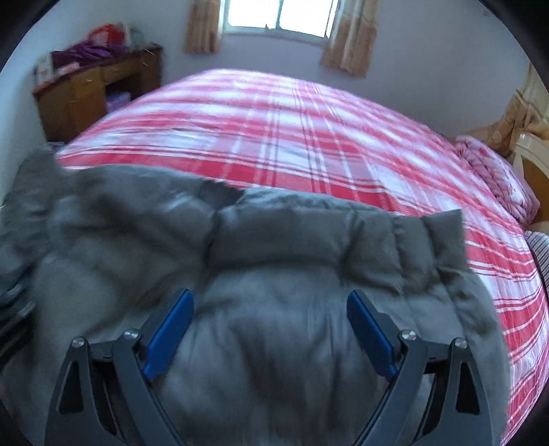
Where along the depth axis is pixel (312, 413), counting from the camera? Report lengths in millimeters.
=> about 71 millimeters
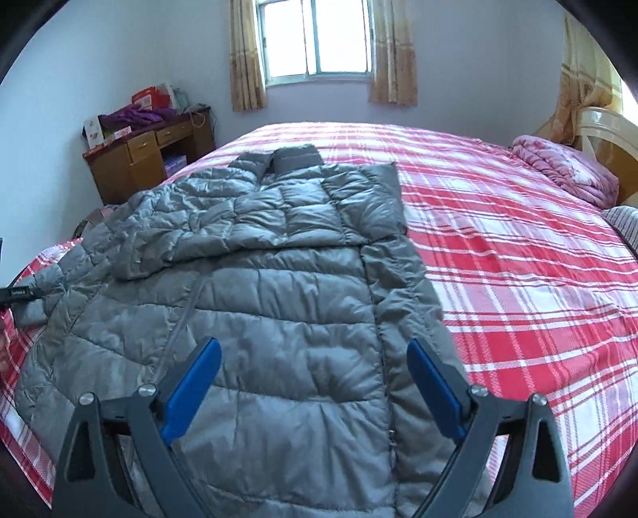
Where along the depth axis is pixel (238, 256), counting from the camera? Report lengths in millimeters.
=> about 255 millimeters
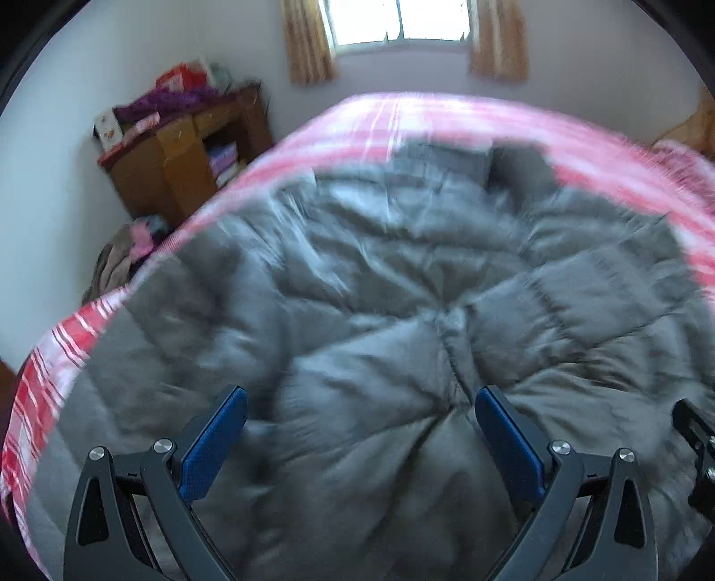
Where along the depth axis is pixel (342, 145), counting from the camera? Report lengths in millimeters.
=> about 429 millimeters
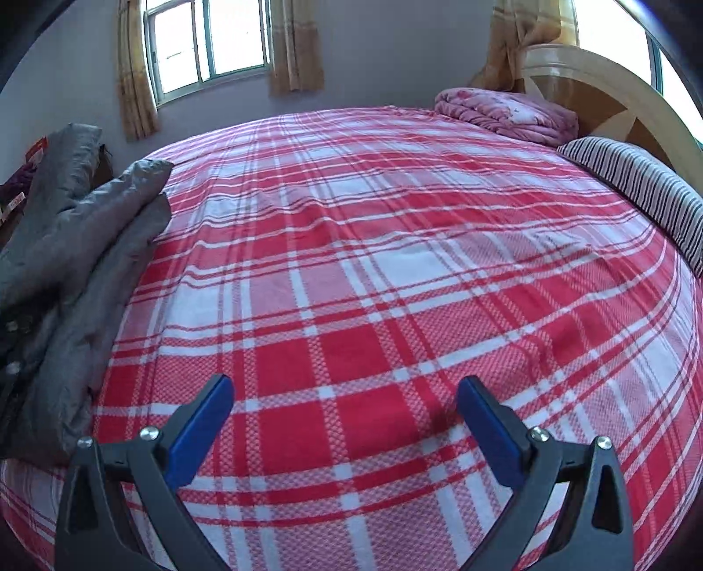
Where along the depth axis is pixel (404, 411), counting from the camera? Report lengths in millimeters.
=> about 116 millimeters
